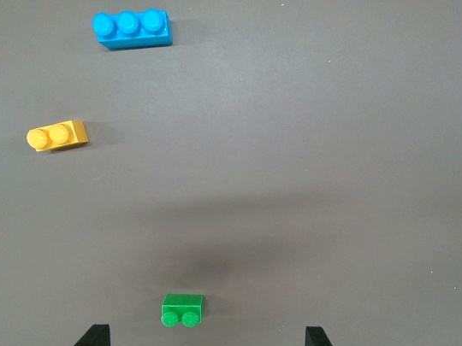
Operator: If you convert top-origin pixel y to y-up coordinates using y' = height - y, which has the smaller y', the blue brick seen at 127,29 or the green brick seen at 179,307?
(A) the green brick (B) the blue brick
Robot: A
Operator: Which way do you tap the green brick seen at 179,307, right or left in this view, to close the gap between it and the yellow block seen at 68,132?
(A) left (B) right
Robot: A
